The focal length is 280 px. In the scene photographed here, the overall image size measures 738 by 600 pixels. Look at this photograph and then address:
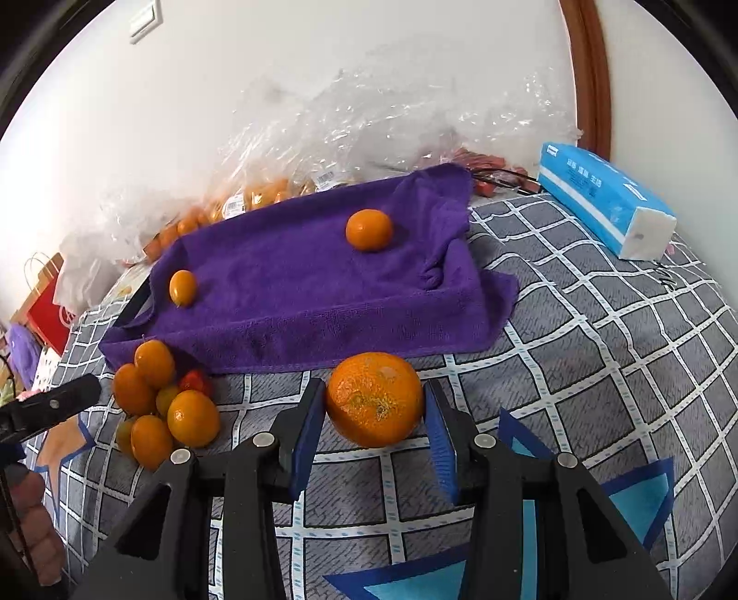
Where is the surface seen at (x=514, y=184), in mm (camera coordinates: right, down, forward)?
(176, -162, 297)

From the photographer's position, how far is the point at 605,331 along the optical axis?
0.130 m

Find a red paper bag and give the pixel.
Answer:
(46, 314)

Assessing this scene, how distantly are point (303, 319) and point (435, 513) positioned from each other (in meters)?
0.116

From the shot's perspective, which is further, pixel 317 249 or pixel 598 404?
pixel 317 249

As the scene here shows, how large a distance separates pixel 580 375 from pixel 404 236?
183 millimetres

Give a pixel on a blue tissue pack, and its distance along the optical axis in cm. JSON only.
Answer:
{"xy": [604, 199], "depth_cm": 17.2}

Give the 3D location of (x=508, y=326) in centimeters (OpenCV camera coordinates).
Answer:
(8.2, 0.7, 16.1)

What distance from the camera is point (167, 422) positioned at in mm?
127

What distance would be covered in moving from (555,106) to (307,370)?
460mm

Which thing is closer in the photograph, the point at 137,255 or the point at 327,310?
the point at 327,310

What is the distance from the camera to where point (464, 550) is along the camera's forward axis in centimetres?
8.0

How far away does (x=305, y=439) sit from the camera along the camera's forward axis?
3.08 inches

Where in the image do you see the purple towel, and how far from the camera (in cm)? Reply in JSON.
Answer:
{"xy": [300, 277], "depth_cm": 23.6}

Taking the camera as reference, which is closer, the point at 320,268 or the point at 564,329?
the point at 564,329

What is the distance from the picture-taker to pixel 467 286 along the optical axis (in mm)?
143

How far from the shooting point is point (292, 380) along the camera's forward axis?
0.166 meters

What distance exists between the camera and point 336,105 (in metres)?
0.297

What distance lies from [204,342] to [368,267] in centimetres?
13.3

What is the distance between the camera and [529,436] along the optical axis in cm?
11.0
